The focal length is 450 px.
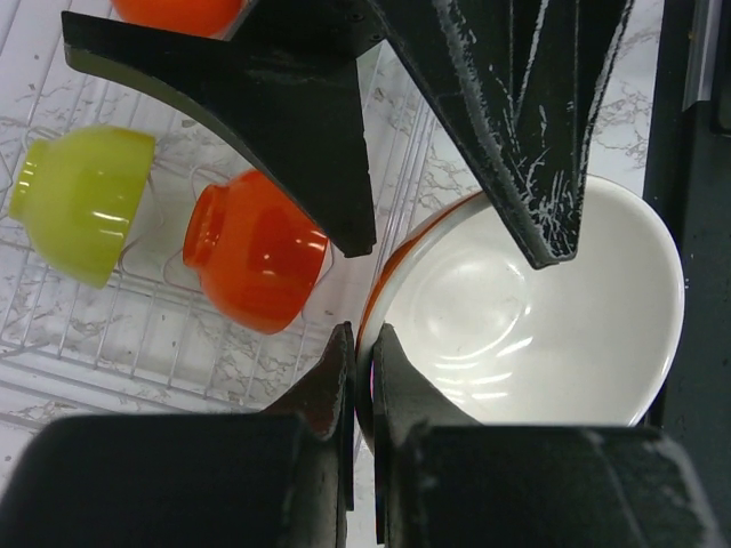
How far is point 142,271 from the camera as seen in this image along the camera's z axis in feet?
1.199

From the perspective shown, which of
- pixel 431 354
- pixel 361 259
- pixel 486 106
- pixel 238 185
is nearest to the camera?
pixel 486 106

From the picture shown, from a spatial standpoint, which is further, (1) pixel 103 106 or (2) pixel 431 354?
(1) pixel 103 106

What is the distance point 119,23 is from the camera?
0.440 ft

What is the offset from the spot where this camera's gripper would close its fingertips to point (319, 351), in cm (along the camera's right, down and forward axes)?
(-4.0, 4.1, 20.7)

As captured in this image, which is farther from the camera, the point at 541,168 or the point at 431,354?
the point at 431,354

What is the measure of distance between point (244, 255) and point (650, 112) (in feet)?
1.151

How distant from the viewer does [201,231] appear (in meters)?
0.257

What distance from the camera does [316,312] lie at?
359 millimetres

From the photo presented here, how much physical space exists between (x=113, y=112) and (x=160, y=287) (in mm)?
158

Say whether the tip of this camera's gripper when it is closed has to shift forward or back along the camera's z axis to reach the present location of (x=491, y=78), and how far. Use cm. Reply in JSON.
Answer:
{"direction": "back", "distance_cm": 6.6}

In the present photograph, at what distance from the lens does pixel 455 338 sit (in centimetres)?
16.8

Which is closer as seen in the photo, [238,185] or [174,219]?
[238,185]

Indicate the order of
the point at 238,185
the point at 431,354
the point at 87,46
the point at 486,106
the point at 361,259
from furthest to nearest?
the point at 361,259 > the point at 238,185 > the point at 431,354 > the point at 87,46 > the point at 486,106

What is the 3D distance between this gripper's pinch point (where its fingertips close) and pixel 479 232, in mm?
52

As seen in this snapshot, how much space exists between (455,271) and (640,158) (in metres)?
0.297

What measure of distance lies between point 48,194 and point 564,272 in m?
0.283

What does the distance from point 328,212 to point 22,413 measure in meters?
0.350

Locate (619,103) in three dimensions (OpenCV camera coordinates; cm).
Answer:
(20.8, -14.5, 37.2)

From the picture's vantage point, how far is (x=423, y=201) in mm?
366

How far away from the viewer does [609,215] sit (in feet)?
0.462

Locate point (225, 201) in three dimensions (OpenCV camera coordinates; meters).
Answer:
(-0.084, -0.042, 0.255)

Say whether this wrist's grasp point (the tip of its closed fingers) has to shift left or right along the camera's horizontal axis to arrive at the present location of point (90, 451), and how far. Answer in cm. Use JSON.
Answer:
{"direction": "left", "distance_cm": 1.9}

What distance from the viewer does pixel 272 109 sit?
0.159 m

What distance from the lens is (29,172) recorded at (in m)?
0.262

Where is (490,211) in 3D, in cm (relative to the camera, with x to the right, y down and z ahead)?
(3.9, -2.1, 14.7)

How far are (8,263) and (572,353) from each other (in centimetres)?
43.0
